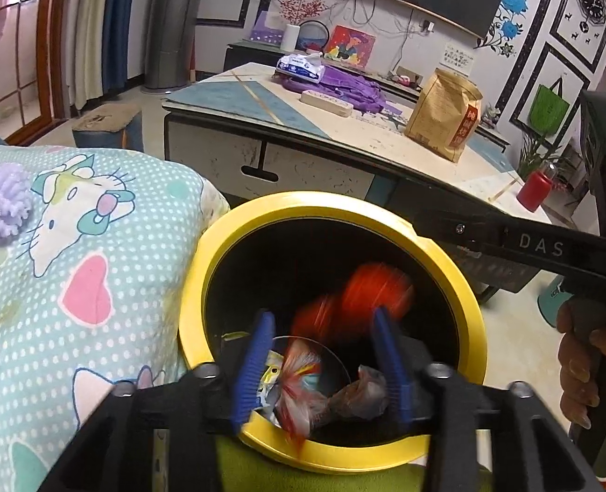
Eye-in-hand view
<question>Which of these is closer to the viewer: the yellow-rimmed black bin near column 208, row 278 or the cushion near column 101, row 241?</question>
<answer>The cushion</answer>
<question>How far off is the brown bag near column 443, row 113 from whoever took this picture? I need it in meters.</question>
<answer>0.686 m</answer>
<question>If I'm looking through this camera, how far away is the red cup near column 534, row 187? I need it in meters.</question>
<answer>0.674 m</answer>
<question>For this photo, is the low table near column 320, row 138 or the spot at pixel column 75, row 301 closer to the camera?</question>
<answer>The spot at pixel column 75, row 301</answer>
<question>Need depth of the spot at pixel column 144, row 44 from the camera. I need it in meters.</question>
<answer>1.600 m</answer>
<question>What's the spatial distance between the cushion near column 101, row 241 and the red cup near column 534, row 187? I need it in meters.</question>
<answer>1.014 m</answer>
